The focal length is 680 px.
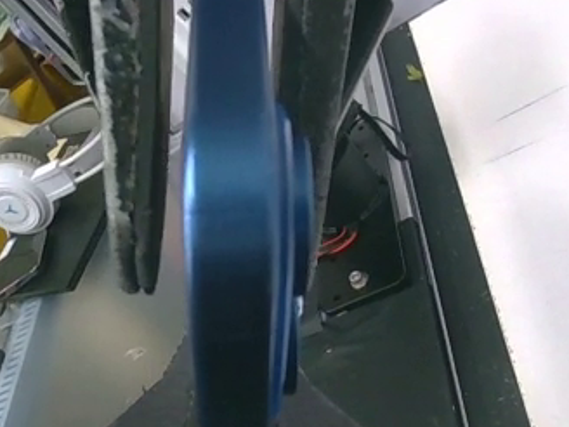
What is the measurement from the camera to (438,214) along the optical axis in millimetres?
511

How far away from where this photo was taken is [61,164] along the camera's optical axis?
2.689 ft

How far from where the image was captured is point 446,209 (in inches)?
19.98

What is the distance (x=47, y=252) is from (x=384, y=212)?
0.472 m

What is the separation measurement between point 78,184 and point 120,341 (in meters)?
0.312

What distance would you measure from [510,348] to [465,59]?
30.0 centimetres

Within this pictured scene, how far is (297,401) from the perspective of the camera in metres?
0.096

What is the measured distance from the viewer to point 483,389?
0.395 metres

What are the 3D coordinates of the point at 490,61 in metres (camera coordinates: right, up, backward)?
(0.172, 0.127, -0.590)

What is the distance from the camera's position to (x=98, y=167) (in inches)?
32.75

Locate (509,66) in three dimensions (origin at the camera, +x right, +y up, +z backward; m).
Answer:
(0.182, 0.118, -0.571)

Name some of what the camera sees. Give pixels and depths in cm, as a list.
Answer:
- phone (236, 235): 5.5 cm

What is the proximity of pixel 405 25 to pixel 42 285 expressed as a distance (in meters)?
0.495

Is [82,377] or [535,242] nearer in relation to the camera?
[535,242]

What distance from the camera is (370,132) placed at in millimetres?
583

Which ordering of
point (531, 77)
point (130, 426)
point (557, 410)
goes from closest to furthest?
1. point (130, 426)
2. point (557, 410)
3. point (531, 77)

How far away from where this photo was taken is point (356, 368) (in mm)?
452

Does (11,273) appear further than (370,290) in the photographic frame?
Yes
